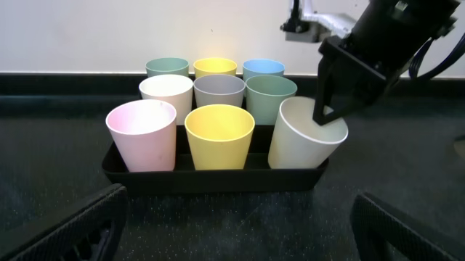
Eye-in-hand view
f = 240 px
Relative to the yellow cup at (220, 123), which way is the off-white plastic cup at (306, 141) in the photo: right or left?
A. right
B. left
=> A
Moving the sage green cup at (270, 88) toward the black plastic tray at (254, 178): up or down, as seen in the picture?
A. down
B. up
=> A
Assess: is the yellow cup at (220, 123) too wide for a finger spread of 0.1 meters?
A. No
B. Yes
=> A
versus the off-white plastic cup at (306, 141), is the sage green cup at (270, 88) farther or closer in camera depth?
A. farther
B. closer
=> A
